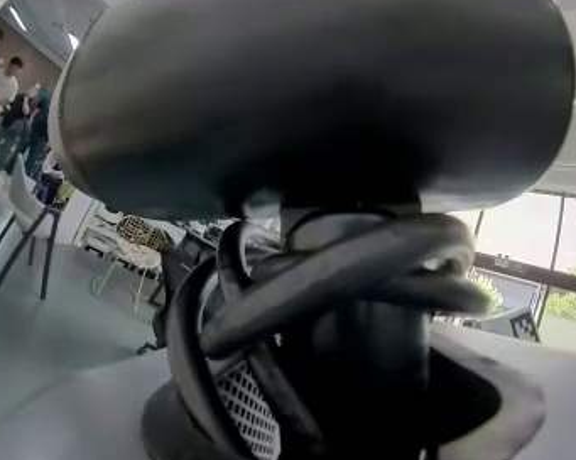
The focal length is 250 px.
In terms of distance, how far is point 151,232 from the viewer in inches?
124.42

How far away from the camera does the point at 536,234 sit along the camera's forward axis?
364.1 cm

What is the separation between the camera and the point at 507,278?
12.872 feet

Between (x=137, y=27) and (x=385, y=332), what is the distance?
9.2 centimetres

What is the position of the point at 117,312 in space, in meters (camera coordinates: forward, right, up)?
(2.072, -1.484, -0.727)

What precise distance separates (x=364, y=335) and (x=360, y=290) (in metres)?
0.014

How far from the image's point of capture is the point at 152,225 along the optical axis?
10.421 ft

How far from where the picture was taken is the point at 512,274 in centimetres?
380.5

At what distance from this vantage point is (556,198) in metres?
3.484

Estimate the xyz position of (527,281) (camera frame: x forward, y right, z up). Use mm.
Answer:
(3630, 4522, -1170)

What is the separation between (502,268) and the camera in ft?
12.931

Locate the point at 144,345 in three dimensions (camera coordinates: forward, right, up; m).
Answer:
(1.807, -1.088, -0.875)

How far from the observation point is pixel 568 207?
3.316 metres

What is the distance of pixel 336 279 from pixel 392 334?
0.87 inches

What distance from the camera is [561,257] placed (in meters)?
3.240
